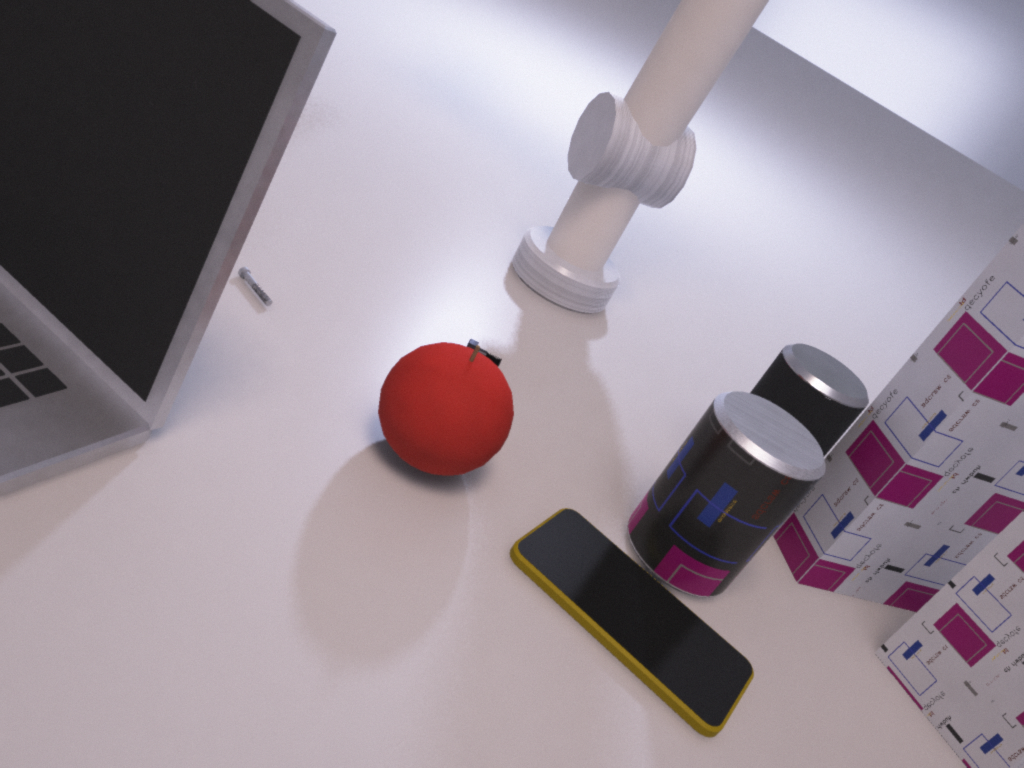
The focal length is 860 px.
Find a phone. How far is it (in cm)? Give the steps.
Position in the image: (636, 619)
Edge pixels: (538, 526), (735, 707)
Span in pixels = sqrt((735 - 538)**2 + (707 - 526)**2) = 268 px
Physical span ~ 14.2 cm
Distance from the camera = focal length * physical span / span in pixels = 860 * 14.2 / 268 = 45.6 cm
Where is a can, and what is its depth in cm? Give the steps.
Position in the image: (724, 493)
Edge pixels: (653, 574), (788, 413)
Span in pixels = sqrt((788 - 653)**2 + (574 - 413)**2) = 210 px
Physical span ~ 12.6 cm
Distance from the camera = focal length * physical span / span in pixels = 860 * 12.6 / 210 = 51.6 cm
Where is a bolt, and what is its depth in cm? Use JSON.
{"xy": [254, 285], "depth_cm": 57.1}
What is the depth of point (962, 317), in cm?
51.8
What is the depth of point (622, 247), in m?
0.968
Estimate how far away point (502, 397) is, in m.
0.480
